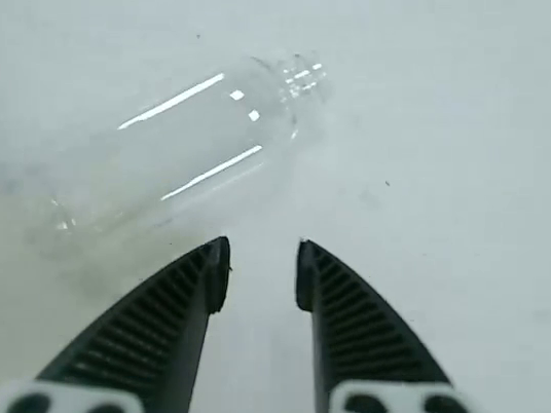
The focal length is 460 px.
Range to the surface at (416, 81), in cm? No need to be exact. 18
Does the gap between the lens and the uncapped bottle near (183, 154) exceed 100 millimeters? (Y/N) Y
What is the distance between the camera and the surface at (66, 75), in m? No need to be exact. 0.18
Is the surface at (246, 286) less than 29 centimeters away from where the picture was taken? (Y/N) Y
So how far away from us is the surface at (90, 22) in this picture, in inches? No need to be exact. 7
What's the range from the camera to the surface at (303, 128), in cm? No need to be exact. 18
